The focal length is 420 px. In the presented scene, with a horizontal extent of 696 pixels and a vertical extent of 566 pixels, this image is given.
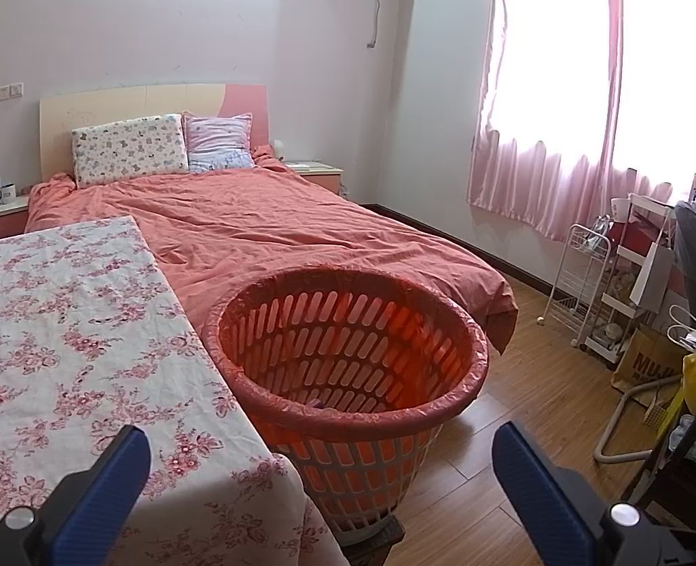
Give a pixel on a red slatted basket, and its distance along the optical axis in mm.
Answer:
[350, 348], 555 mm

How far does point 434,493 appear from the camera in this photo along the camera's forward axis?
1044 millimetres

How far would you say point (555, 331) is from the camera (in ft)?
6.552

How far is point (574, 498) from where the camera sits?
71 millimetres

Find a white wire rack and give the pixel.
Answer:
[591,280]

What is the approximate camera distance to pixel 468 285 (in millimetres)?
1230

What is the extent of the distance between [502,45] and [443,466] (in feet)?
8.208

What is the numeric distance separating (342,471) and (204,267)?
33.23 inches

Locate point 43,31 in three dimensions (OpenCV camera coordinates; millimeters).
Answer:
(-1728, -1537, 1621)

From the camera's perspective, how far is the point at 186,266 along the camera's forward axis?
106.0 cm

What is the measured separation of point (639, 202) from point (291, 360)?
1791 millimetres

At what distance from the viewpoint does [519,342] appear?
73.36 inches

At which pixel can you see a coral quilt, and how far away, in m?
(290, 226), 1.513 m

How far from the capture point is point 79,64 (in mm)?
1857

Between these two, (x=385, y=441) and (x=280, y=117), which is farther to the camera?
(x=280, y=117)

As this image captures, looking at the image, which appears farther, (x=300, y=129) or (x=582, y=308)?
(x=300, y=129)

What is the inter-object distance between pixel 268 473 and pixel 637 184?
229.0 centimetres

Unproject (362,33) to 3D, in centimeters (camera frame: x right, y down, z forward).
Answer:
(13.8, -196.8, 287.4)

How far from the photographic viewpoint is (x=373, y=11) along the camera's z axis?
2.843 m

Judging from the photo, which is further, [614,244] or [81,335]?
[614,244]
